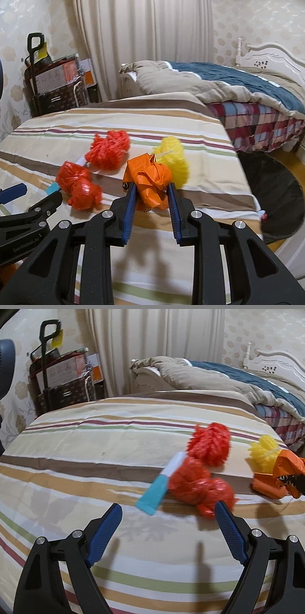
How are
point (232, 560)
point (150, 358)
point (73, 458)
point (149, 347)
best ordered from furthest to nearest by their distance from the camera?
point (149, 347) > point (150, 358) > point (73, 458) > point (232, 560)

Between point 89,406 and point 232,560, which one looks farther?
point 89,406

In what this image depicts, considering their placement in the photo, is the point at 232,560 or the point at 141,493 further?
the point at 141,493

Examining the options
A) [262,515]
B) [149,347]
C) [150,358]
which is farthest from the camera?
[149,347]

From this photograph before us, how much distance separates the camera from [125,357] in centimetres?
147.2

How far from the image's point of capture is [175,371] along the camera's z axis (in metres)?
0.61

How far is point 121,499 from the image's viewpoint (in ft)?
0.54

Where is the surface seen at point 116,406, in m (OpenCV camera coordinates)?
(-0.096, -0.143, 0.351)

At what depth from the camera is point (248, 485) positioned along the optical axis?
0.17 m

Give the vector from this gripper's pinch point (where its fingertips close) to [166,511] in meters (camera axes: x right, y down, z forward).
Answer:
(0.002, 0.015, 0.023)

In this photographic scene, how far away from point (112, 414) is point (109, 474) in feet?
0.61

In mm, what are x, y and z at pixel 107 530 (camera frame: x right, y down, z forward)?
(-32, 47, 88)

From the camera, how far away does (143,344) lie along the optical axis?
140.7cm

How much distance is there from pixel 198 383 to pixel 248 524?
1.710 feet

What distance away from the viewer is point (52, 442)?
0.26m

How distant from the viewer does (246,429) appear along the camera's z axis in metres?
0.27

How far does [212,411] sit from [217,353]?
240.8cm

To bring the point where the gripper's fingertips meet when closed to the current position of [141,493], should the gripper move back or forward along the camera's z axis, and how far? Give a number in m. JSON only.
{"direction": "forward", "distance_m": 0.040}

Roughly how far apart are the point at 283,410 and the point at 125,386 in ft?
5.96

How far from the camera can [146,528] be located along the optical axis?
138 millimetres

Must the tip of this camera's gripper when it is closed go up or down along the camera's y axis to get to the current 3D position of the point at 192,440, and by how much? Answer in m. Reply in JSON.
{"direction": "up", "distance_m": 0.069}

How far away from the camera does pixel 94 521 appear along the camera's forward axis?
0.280 ft

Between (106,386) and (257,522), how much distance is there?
1.96m

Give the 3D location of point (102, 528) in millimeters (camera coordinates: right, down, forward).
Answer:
(-33, 42, 81)

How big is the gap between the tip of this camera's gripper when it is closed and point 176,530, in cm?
3.4

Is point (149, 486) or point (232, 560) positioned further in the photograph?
point (149, 486)

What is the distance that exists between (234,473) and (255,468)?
0.05 metres
